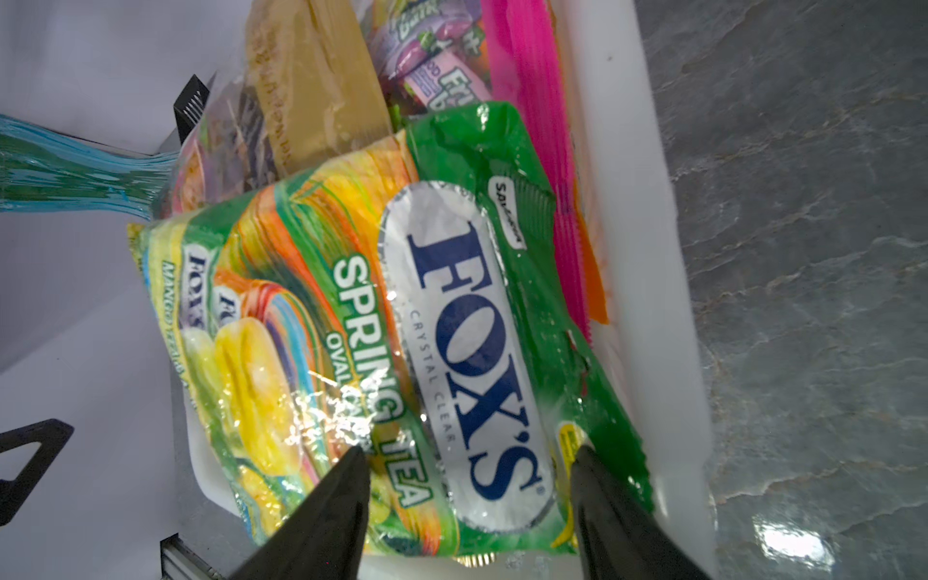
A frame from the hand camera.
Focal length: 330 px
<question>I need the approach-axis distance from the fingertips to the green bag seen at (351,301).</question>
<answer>Around 21 mm forward.</answer>
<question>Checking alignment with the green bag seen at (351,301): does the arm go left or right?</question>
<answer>Left!</answer>
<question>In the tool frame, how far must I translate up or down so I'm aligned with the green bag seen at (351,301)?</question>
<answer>Shift 40 mm up.</answer>
